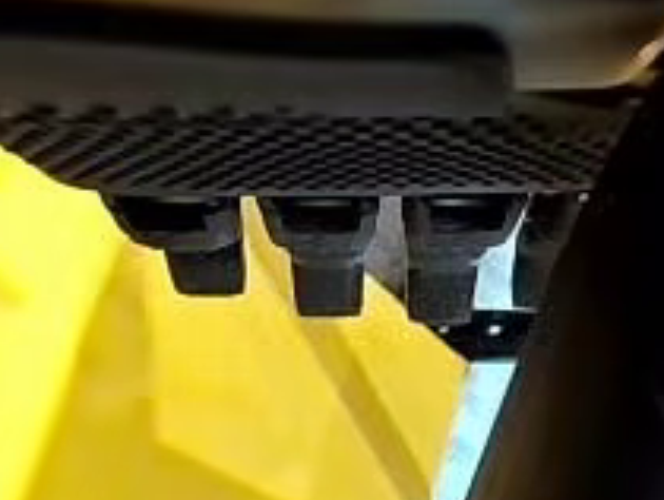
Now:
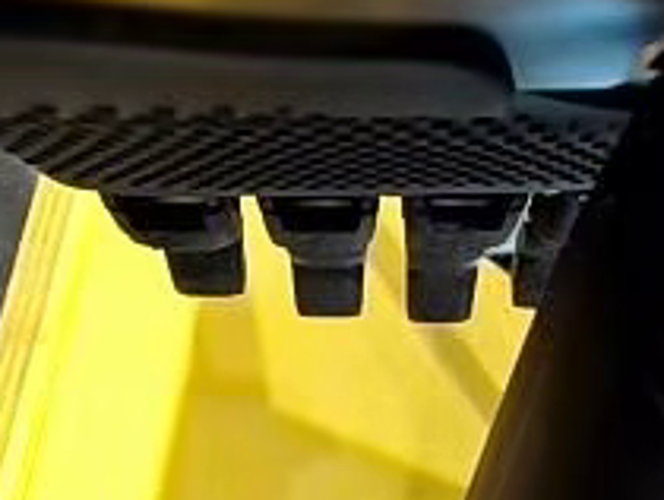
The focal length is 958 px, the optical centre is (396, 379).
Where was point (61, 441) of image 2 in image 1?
out of view
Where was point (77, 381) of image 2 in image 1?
out of view
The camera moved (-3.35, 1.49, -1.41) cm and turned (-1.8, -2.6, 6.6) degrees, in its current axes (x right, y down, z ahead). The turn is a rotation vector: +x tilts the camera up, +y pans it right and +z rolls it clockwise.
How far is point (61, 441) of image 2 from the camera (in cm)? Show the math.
In image 1: out of view, so can't triangulate
Estimated depth ≈ 49.4 cm
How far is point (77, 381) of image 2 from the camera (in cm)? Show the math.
In image 1: out of view, so can't triangulate
Estimated depth ≈ 49.9 cm
